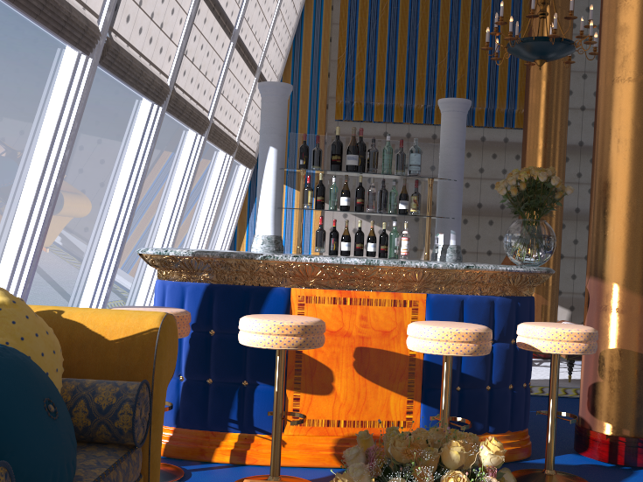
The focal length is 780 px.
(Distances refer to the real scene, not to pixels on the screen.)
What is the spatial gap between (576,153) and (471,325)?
7579 mm

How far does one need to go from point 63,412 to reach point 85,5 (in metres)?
2.93

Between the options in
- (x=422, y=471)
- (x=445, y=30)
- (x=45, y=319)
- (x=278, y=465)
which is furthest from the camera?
(x=445, y=30)

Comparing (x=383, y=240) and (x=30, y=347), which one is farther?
(x=383, y=240)

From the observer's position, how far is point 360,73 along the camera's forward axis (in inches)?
411

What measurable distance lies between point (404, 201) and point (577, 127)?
6090 mm

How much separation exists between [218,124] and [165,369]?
221 inches

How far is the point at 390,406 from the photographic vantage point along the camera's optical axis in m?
3.96

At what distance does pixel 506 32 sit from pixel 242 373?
7810mm

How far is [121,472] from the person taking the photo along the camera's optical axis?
2356 mm

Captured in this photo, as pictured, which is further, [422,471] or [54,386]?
[54,386]

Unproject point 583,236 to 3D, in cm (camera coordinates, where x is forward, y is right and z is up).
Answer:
(1036, 354, 6)

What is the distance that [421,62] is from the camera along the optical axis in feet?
34.1

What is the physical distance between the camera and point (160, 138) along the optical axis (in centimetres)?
2753

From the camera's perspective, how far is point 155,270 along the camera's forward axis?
762 centimetres

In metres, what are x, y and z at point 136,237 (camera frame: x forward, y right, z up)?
(27.29, -6.40, 0.11)

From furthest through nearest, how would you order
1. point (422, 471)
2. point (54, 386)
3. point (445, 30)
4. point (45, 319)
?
point (445, 30), point (45, 319), point (54, 386), point (422, 471)

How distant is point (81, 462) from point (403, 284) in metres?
2.04

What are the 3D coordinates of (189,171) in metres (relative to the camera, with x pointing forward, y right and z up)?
(7.61, -1.28, 0.68)

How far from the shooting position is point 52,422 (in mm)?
2005

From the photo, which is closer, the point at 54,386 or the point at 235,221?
the point at 54,386

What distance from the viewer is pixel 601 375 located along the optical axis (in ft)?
13.8

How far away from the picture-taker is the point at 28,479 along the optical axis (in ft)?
6.16
